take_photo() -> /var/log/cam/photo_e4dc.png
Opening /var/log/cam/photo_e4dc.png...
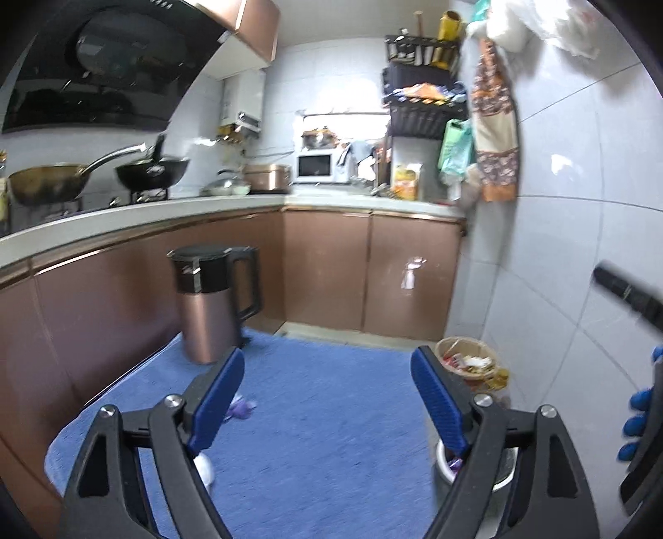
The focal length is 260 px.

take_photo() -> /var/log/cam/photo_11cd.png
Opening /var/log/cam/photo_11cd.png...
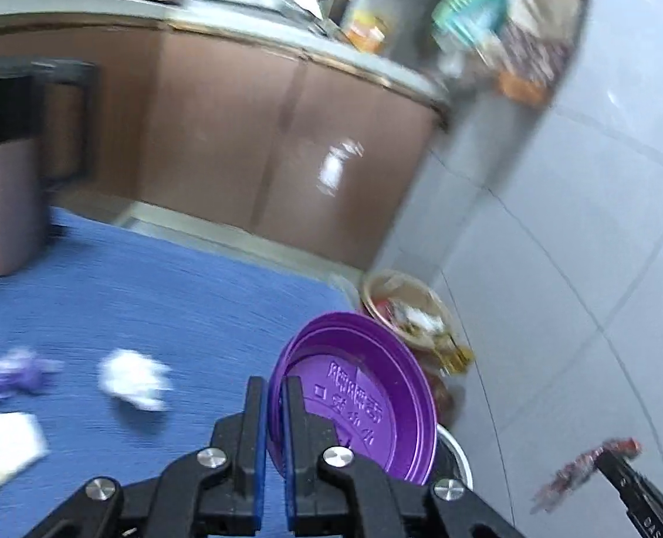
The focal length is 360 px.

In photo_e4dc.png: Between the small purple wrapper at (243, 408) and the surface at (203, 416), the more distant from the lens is the small purple wrapper at (243, 408).
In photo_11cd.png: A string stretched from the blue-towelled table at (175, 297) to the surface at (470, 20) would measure 0.906 metres.
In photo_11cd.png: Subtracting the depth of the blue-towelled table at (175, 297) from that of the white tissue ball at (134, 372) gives -0.134 metres.
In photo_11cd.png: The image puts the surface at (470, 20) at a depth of 0.692 metres.
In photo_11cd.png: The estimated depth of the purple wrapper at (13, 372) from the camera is 0.201 metres.
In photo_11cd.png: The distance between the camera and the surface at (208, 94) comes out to 0.984 metres.
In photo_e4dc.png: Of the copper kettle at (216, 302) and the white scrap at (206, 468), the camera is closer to the white scrap.
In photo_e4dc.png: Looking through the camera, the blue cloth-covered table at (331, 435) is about 0.344 metres away.
